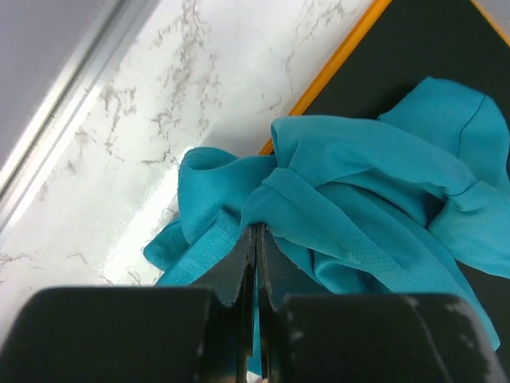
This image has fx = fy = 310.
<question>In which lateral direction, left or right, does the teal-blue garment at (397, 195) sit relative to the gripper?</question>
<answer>Right, as far as I can tell.</answer>
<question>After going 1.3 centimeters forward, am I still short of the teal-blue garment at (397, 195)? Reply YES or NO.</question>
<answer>YES.</answer>
